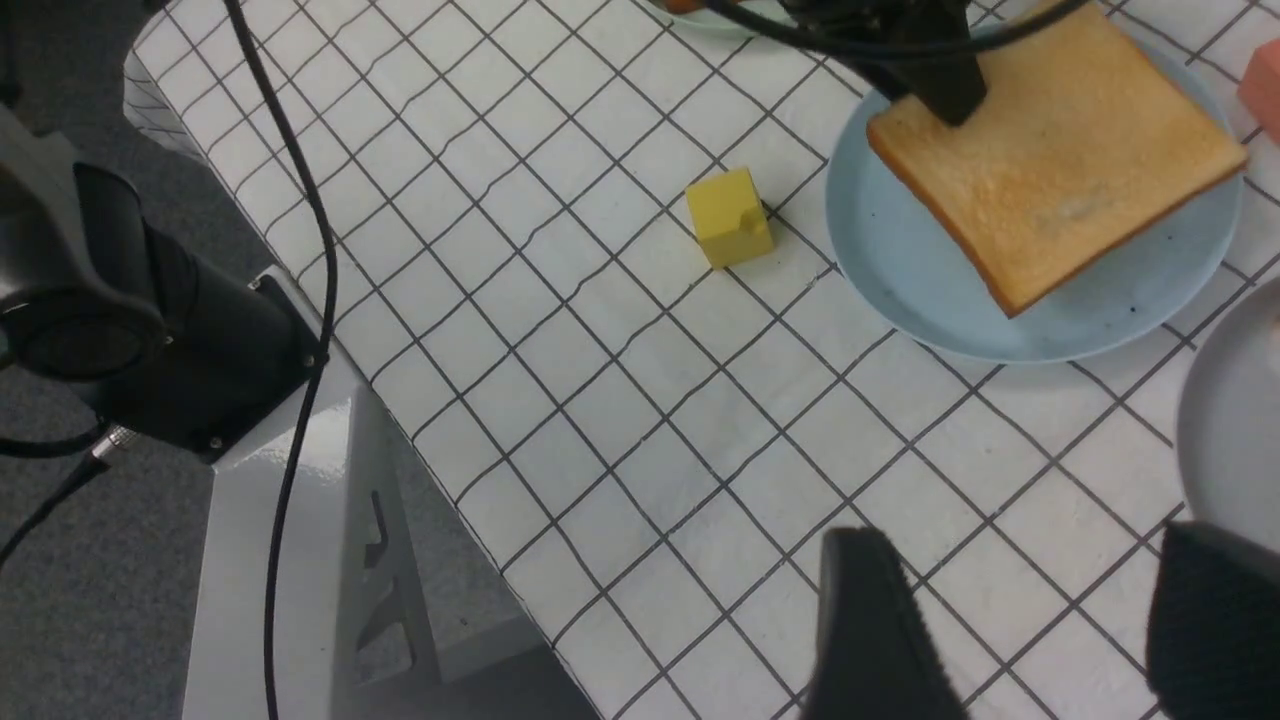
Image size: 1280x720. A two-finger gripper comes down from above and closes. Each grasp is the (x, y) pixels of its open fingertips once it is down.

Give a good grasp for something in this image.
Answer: [[684, 244], [784, 210]]

